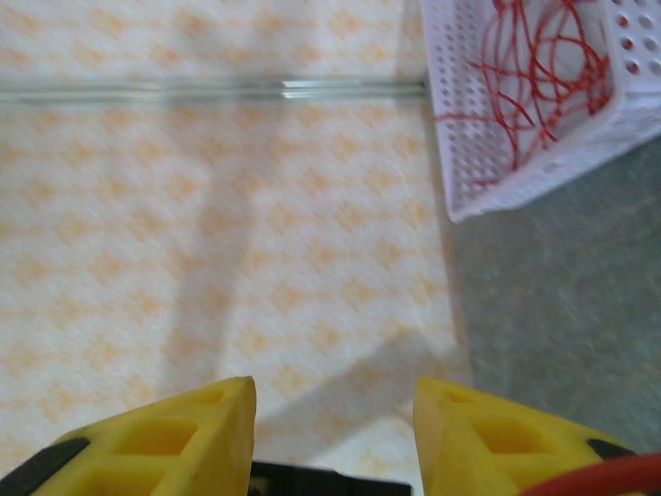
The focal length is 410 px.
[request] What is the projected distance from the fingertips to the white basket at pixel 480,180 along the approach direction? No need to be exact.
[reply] 0.38 meters
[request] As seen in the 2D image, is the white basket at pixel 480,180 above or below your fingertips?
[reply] Above
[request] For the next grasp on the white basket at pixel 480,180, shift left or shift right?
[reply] Right
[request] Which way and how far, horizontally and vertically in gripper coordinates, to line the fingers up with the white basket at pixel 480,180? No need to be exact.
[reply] 0.17 meters to the right; 0.06 meters down
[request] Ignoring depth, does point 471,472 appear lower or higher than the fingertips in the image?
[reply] Lower
